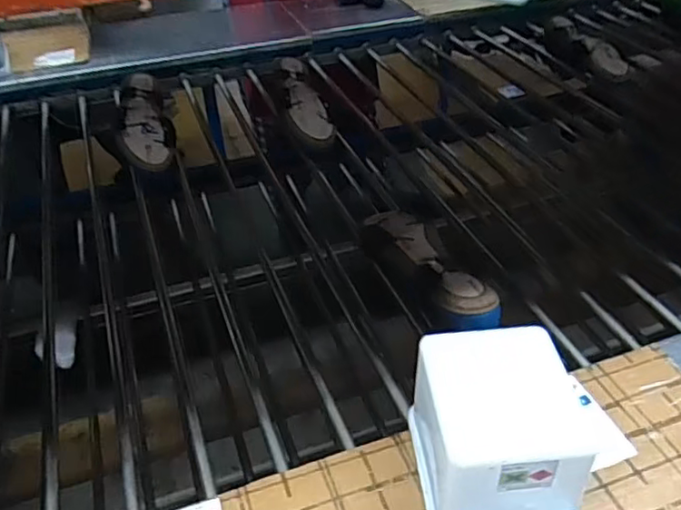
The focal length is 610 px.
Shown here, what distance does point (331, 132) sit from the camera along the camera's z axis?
100.6 cm

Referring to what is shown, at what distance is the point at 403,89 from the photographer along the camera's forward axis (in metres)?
1.23

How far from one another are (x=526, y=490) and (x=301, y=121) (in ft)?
2.38

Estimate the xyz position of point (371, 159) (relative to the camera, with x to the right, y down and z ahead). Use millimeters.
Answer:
(58, -178, 1130)

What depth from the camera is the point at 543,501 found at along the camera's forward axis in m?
0.39

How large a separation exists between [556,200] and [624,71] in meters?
0.38

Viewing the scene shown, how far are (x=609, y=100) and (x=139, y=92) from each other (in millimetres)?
839

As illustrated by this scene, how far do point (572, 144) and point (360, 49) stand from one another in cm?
51.8

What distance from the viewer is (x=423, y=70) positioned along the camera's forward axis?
1286 millimetres

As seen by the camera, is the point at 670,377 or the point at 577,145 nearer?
the point at 670,377

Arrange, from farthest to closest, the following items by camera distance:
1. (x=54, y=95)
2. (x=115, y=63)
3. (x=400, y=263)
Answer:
(x=115, y=63) → (x=54, y=95) → (x=400, y=263)

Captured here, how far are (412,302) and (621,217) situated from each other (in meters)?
0.39

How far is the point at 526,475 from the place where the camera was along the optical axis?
38.3cm

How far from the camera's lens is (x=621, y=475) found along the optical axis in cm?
47.0

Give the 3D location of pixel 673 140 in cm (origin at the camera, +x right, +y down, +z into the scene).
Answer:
(52.4, -18.1, 96.0)

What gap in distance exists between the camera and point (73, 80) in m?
1.20

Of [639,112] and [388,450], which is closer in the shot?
[388,450]

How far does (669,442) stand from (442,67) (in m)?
1.01

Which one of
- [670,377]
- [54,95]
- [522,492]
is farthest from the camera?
[54,95]

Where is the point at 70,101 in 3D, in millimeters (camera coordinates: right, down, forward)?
(-515, -294, 1163)

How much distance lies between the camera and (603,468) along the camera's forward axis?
471 millimetres

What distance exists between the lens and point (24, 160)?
3.833ft

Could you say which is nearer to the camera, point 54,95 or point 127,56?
point 54,95
